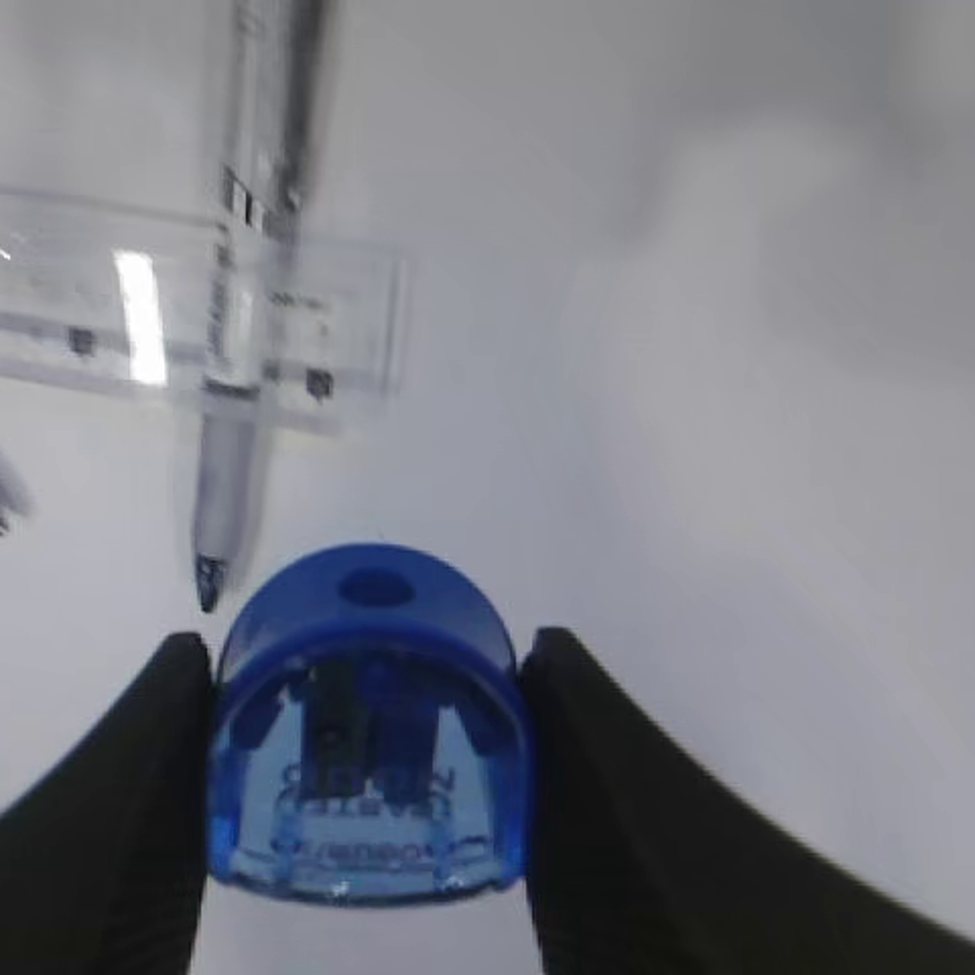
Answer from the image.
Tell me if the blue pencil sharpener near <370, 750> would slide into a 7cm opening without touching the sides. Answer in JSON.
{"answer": true}

